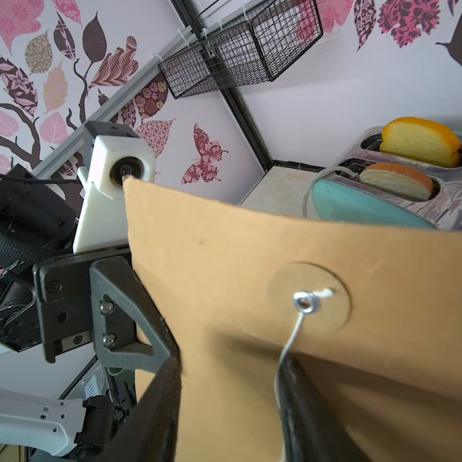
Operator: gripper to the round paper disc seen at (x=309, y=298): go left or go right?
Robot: right
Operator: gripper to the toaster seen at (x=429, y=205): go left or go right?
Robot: right
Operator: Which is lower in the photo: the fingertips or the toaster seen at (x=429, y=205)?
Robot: the fingertips
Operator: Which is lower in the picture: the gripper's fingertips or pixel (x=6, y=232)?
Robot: the gripper's fingertips
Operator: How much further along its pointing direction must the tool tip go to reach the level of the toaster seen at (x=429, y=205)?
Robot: 22.9 cm
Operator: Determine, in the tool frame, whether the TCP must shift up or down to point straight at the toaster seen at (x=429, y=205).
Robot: down
